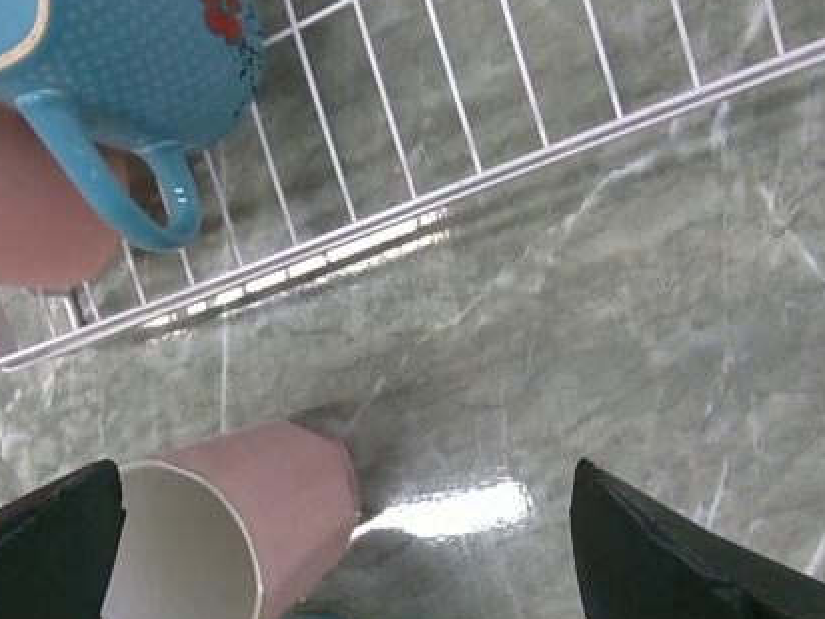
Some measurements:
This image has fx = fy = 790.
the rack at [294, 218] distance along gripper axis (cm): 21.1
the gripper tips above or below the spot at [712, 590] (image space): above
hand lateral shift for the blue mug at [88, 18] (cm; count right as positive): -7.9
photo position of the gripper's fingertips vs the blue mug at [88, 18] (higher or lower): lower
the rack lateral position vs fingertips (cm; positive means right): -3.1
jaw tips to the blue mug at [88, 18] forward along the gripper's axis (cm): 14.9
